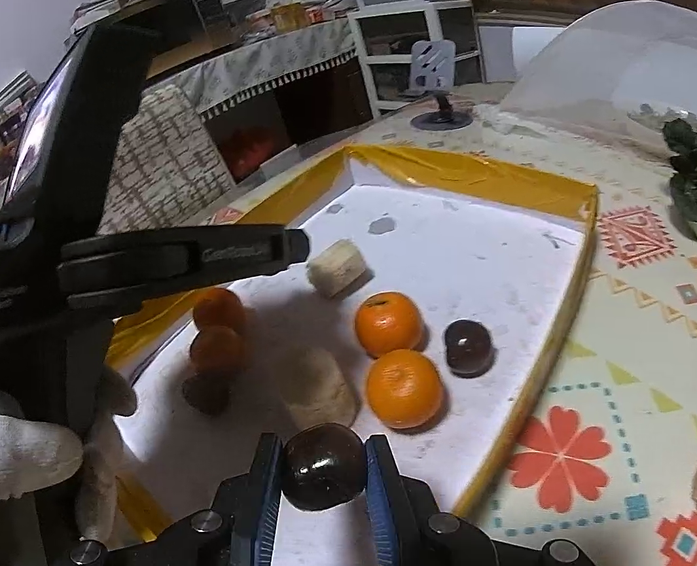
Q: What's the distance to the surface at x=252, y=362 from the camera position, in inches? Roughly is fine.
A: 9 in
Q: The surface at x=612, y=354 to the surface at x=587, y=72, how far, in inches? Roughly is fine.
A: 15 in
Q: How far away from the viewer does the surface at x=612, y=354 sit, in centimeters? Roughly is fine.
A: 19 cm
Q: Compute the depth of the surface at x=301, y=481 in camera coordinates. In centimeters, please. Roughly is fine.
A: 10 cm
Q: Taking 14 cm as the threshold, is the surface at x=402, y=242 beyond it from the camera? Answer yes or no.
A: yes
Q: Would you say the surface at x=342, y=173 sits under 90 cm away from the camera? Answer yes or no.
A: yes
